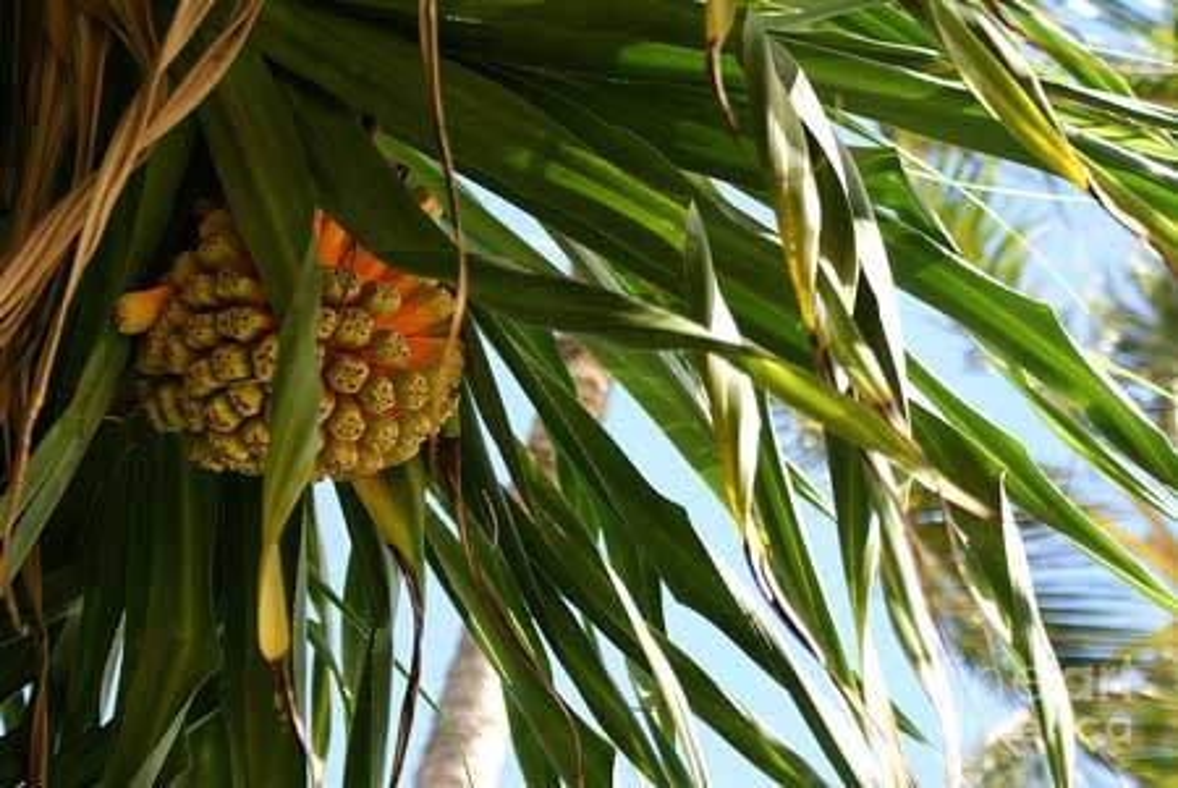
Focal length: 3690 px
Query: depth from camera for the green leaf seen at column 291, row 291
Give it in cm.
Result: 209.7 centimetres
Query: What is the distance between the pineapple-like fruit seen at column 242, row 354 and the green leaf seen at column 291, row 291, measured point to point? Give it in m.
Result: 0.048 metres
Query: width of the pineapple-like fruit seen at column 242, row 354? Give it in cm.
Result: 19.8 centimetres
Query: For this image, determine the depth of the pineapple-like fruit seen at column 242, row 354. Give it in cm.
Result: 211.0 centimetres
